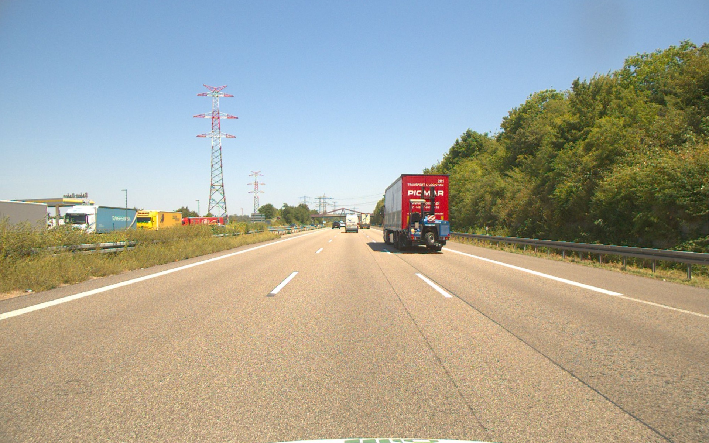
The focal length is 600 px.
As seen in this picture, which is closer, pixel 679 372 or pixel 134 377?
pixel 134 377

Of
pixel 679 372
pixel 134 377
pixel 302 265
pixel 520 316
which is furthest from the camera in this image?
pixel 302 265

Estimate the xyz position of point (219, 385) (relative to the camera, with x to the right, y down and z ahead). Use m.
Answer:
(-1.31, 1.49, 5.56)

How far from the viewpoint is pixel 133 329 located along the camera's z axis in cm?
848

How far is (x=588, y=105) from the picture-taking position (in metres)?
36.9

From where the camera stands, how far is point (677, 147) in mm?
24000

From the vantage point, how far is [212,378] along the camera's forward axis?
231 inches

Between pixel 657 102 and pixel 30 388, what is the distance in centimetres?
3784

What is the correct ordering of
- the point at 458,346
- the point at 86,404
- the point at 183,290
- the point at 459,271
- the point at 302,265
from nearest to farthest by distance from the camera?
the point at 86,404 → the point at 458,346 → the point at 183,290 → the point at 459,271 → the point at 302,265

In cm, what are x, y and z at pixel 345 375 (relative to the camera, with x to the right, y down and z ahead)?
(-15, 151, 599)

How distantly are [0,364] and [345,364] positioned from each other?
3.69m

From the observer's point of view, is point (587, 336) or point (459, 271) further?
point (459, 271)

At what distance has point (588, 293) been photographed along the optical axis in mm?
13349

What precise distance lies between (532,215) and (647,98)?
9873 millimetres

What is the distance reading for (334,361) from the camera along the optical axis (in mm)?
6580

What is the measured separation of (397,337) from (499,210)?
43.1 m

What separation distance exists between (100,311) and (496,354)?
22.5ft

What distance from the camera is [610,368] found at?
6.39 metres

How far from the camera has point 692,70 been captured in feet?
98.5

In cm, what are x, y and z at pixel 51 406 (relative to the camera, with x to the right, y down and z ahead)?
(-256, 150, 496)

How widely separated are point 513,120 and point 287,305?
5182cm

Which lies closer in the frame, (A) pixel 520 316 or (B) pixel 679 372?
(B) pixel 679 372

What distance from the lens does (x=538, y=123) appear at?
56174 millimetres
